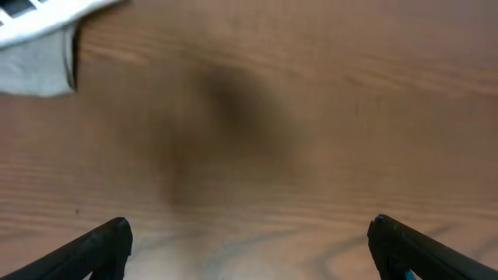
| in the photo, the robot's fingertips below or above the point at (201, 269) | above |
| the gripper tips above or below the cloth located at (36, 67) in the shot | below |
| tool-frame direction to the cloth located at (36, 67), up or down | up |
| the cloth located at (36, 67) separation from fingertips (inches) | 10.8 |
